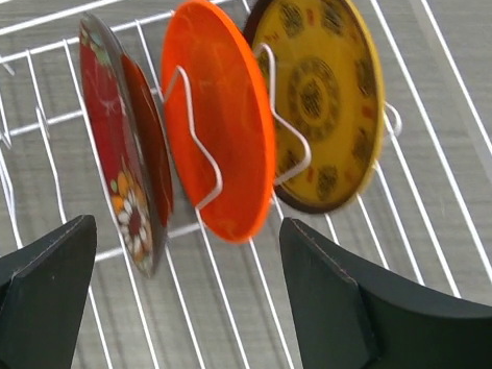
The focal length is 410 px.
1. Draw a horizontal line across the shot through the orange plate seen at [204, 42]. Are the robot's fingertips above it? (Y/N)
N
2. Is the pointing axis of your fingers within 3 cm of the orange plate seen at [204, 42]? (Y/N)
Y
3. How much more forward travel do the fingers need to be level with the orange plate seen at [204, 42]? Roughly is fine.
Approx. 5 in
